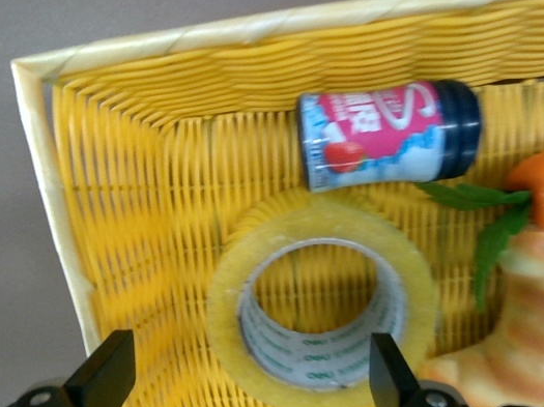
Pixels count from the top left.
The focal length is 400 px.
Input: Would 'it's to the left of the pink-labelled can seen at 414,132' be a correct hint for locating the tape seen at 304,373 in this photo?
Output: Yes.
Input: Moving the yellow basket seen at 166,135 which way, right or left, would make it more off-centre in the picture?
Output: Left.
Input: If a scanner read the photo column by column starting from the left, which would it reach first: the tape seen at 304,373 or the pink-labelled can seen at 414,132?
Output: The tape.
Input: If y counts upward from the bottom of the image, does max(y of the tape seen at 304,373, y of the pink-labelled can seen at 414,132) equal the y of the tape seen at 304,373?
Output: No.
